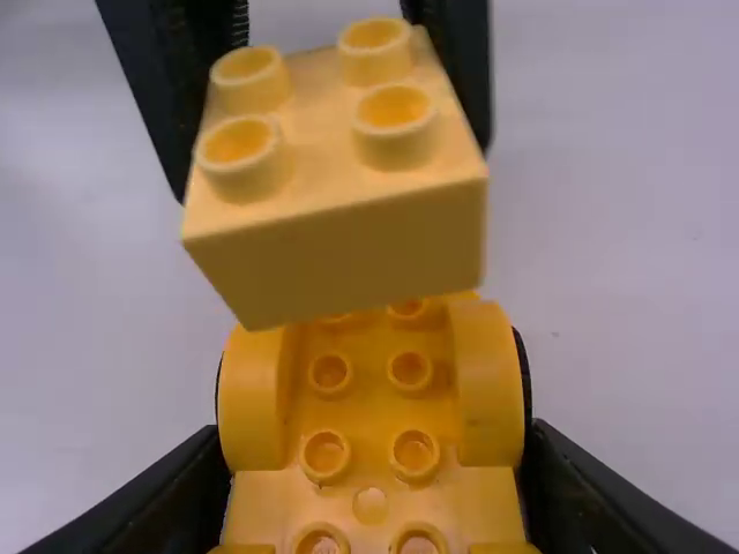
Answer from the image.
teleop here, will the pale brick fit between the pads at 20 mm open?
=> No.
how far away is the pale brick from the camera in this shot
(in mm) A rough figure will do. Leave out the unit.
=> 49
